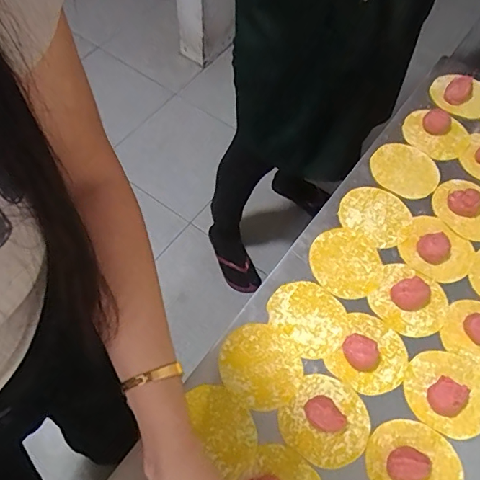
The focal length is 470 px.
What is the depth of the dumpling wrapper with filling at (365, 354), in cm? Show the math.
Edge pixels: (331, 350), (399, 385)
Physical span ≈ 7.7 cm
Apparent span = sqrt((399 - 331)^2 + (385 - 350)^2) = 76 px
Depth = focal length * physical span / apparent span = 470 * 7.7 / 76 = 47.6 cm
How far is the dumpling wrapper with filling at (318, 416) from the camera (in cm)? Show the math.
Edge pixels: (293, 399), (363, 452)
Physical span ≈ 8.3 cm
Apparent span = sqrt((363 - 293)^2 + (452 - 399)^2) = 88 px
Depth = focal length * physical span / apparent span = 470 * 8.3 / 88 = 44.3 cm
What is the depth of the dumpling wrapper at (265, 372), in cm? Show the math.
Edge pixels: (260, 322), (260, 411)
Physical span ≈ 9.0 cm
Apparent span = 411 - 322 = 89 px
Depth = focal length * physical span / apparent span = 470 * 9.0 / 89 = 47.5 cm
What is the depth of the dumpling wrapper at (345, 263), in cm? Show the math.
Edge pixels: (309, 263), (382, 263)
Physical span ≈ 8.4 cm
Apparent span = 382 - 309 = 73 px
Depth = focal length * physical span / apparent span = 470 * 8.4 / 73 = 54.1 cm
